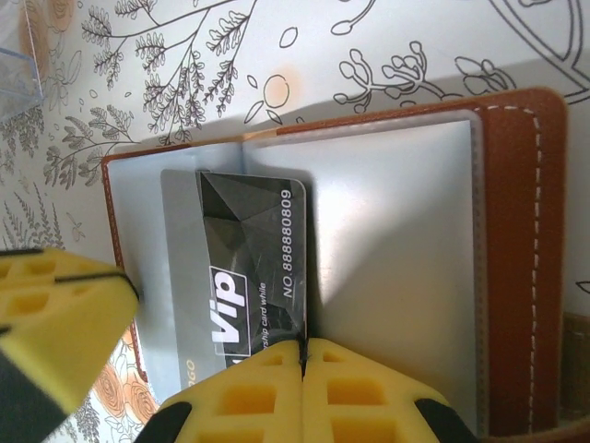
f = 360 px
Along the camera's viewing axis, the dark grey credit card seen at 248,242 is 10 centimeters out.
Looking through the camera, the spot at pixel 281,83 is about 10 centimeters away.
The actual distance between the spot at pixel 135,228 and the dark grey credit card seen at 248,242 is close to 6 centimeters.
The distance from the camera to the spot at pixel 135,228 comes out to 13 centimeters.
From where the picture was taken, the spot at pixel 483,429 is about 7 centimeters away.
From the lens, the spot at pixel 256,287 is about 10 centimeters away.
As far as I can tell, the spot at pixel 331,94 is 9 centimeters from the camera.
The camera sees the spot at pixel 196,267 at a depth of 11 centimeters.
